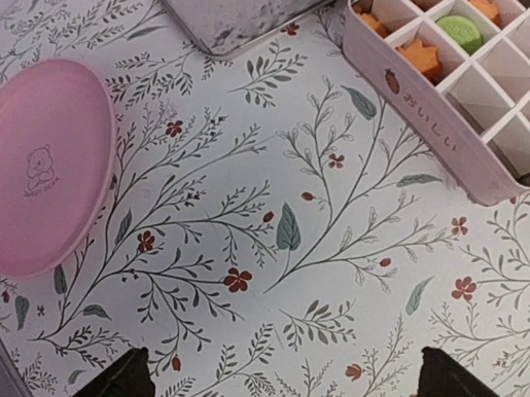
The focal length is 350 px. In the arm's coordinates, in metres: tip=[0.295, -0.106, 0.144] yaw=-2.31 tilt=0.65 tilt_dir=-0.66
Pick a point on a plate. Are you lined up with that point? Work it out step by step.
Plate: at (35, 168)
Going straight down, the gripper lands at: (297, 310)
Gap right in the image ≈ -0.235 m
Gap up in the image ≈ 0.108 m
Image right, in the arm's axes = (cos(yaw), sin(yaw)) = (cos(-2.31), sin(-2.31)) = (-0.674, -0.739)
Image up, in the arm's axes = (-sin(yaw), cos(yaw)) = (0.739, -0.674)
Move = gap right · image right + gap up · image up = -0.235 · (-0.674, -0.739) + 0.108 · (0.739, -0.674) = (0.238, 0.101) m
Target = tip + move = (0.295, -0.106) + (0.238, 0.101) = (0.533, -0.005) m
Length of the move = √(0.238² + 0.101²) = 0.259 m
Lined up (within 0.02 m)? 0.259 ≥ 0.02, so no
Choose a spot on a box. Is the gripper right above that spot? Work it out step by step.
Box: at (472, 106)
Going straight down, the gripper lands at: (297, 310)
Gap right in the image ≈ 0.134 m
Gap up in the image ≈ 0.144 m
Image right, in the arm's axes = (cos(yaw), sin(yaw)) = (cos(-2.31), sin(-2.31)) = (-0.674, -0.739)
Image up, in the arm's axes = (-sin(yaw), cos(yaw)) = (0.739, -0.674)
Move = gap right · image right + gap up · image up = 0.134 · (-0.674, -0.739) + 0.144 · (0.739, -0.674) = (0.016, -0.196) m
Target = tip + move = (0.295, -0.106) + (0.016, -0.196) = (0.311, -0.302) m
Length of the move = √(0.016² + (-0.196)²) = 0.197 m
Lined up (within 0.02 m)? 0.197 ≥ 0.02, so no
